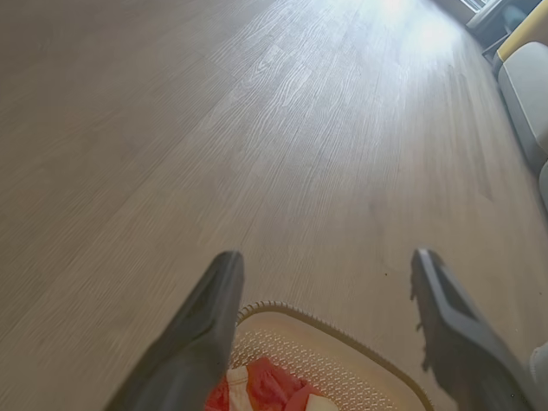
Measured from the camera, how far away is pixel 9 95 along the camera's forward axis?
0.730m

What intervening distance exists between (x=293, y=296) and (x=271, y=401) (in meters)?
0.217

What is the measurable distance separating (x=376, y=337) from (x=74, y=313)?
18.62 inches

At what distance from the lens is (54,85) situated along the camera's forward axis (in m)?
0.786

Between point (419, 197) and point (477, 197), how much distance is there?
0.325m

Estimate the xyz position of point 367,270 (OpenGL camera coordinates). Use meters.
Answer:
(0.188, -0.133, -0.847)

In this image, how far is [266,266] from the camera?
73.5cm

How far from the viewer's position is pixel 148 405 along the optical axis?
0.077 metres

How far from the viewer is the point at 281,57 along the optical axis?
1272mm

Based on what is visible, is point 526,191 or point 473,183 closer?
point 473,183

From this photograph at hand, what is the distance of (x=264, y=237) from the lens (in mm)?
776

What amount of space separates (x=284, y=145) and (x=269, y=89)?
21.0 centimetres

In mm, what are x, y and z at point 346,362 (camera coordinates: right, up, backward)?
(92, -201, -533)

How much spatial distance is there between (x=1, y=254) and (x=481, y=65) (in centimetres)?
285.8

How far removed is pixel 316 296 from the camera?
2.438 ft

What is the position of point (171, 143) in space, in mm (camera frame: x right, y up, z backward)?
(-186, 115, -823)

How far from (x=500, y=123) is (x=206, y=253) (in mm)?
1898

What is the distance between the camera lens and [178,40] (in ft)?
3.475

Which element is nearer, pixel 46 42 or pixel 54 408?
pixel 54 408

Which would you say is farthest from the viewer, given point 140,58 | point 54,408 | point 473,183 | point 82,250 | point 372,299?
point 473,183

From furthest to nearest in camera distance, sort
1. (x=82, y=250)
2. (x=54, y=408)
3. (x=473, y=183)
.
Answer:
(x=473, y=183)
(x=82, y=250)
(x=54, y=408)

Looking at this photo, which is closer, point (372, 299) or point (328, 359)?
point (328, 359)

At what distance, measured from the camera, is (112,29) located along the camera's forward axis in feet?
3.157
